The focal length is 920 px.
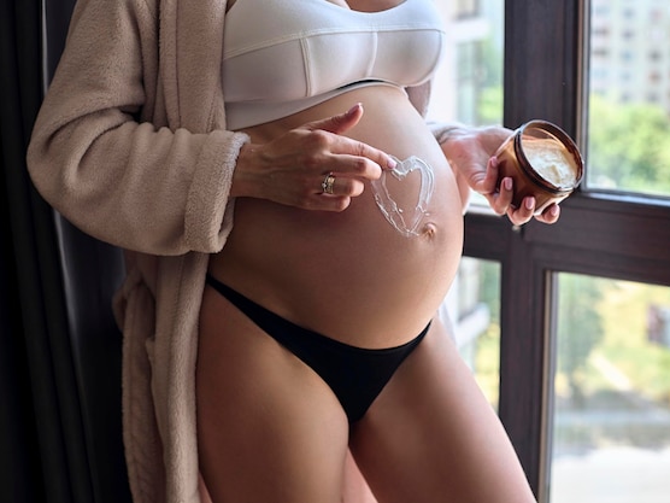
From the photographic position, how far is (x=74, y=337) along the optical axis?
152 cm

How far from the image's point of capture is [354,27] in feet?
3.96

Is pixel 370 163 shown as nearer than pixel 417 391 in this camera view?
Yes

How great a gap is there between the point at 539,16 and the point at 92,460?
1.06m

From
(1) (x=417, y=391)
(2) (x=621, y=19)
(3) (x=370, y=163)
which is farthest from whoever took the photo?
(2) (x=621, y=19)

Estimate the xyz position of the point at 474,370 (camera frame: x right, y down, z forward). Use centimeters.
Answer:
(30, 25, 196)

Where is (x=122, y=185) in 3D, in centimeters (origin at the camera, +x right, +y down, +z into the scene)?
(-27, -8, 118)

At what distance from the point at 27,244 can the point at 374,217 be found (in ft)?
2.07

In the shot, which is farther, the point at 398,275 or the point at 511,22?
the point at 511,22

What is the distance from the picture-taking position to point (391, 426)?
1298mm

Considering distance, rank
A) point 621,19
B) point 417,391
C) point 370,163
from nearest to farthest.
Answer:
point 370,163 < point 417,391 < point 621,19

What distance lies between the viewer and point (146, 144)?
118 cm

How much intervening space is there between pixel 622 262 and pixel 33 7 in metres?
1.03

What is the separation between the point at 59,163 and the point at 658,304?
3.33 ft

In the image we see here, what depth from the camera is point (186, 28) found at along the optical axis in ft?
3.97

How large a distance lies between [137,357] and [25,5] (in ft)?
1.87

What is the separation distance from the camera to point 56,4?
1.48 m

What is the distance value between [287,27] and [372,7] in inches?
6.1

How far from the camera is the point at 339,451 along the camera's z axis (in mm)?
1244

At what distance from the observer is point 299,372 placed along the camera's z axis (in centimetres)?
121

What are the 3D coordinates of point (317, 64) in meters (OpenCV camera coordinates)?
(-0.02, -0.24, 1.18)

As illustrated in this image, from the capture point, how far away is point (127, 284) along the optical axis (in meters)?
1.40
